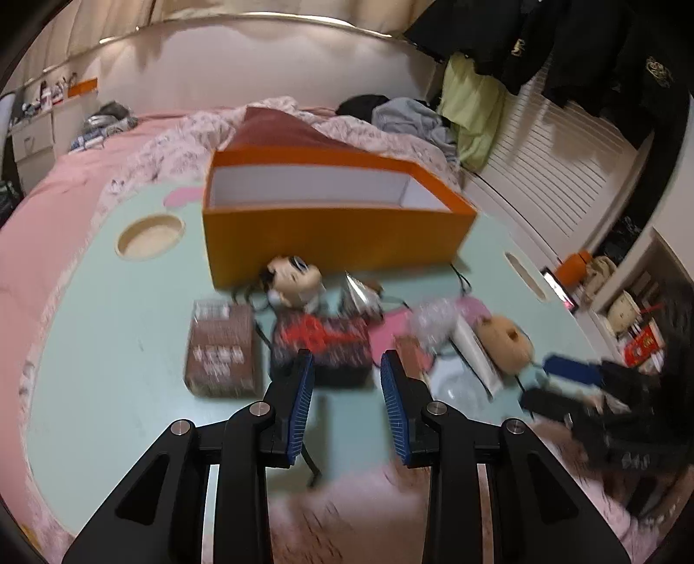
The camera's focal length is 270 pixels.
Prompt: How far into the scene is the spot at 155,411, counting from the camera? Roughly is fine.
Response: 4 inches

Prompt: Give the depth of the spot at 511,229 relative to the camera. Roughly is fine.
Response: 31 inches

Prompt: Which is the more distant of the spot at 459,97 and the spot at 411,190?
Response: the spot at 459,97

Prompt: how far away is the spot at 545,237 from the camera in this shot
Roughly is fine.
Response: 26 inches

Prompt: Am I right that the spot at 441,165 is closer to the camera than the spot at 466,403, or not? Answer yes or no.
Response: no

